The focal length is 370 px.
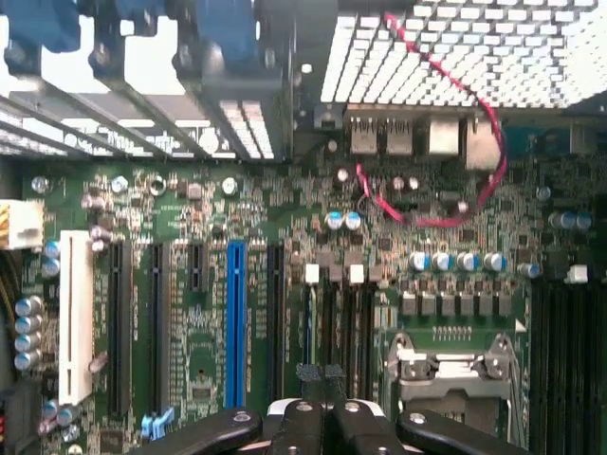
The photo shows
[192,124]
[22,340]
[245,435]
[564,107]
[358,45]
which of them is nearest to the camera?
[245,435]

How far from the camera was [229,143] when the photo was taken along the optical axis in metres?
0.158

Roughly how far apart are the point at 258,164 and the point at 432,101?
0.300 ft

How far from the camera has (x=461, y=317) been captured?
0.668 ft

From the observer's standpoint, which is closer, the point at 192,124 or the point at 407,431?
the point at 407,431

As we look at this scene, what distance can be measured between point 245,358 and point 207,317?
0.099 feet

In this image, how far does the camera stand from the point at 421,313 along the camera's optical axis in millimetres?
197

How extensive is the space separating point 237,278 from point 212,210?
0.039 metres

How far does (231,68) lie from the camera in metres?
0.091

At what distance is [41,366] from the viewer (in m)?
0.197

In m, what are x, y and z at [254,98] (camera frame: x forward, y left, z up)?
(0.101, 0.013, 0.036)

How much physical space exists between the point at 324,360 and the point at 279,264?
5.8cm

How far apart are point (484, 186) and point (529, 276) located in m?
0.054

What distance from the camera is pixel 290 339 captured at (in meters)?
0.202

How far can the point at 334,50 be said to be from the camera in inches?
4.59

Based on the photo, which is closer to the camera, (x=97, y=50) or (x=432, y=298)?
(x=97, y=50)

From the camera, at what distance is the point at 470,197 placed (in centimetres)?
20.4

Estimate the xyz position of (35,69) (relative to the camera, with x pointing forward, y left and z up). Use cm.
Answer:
(9.1, 6.6, 4.0)

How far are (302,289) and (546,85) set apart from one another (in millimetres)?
142

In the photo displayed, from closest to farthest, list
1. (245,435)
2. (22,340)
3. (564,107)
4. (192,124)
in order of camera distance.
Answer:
(245,435) < (192,124) < (564,107) < (22,340)

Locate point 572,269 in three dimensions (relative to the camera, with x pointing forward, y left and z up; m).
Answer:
(0.188, -0.137, -0.019)

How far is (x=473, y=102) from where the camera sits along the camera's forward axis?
163 mm
